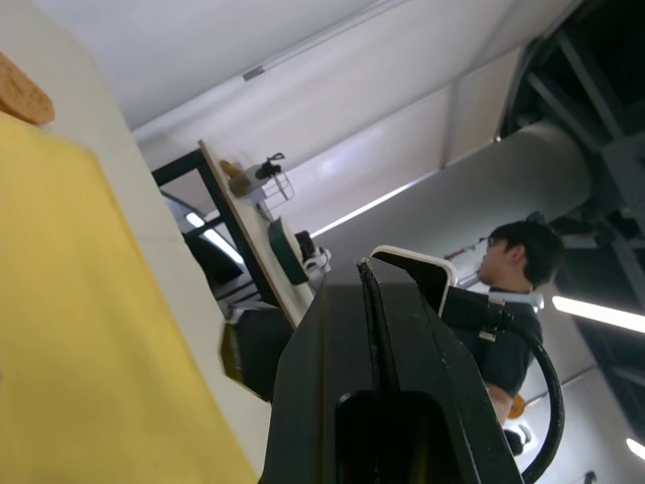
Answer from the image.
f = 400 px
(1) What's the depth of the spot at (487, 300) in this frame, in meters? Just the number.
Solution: 0.197
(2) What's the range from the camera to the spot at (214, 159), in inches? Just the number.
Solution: 53.9
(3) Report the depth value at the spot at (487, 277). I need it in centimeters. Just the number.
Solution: 118.7
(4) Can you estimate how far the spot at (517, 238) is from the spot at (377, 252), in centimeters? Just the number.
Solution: 105.8
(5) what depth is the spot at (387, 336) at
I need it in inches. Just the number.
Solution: 2.6
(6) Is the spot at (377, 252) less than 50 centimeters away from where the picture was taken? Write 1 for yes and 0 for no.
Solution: 1
